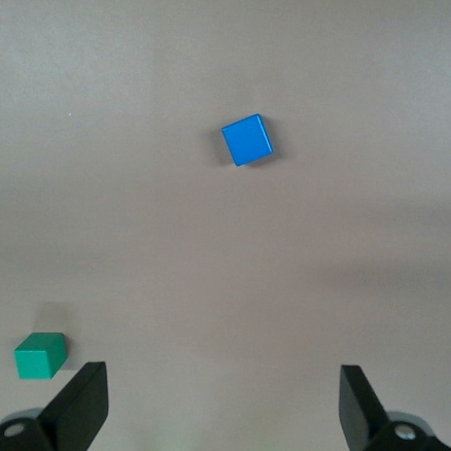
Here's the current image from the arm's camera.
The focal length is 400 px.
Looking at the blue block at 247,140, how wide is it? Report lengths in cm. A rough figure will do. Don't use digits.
five centimetres
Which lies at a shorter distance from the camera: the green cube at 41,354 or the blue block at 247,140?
the blue block
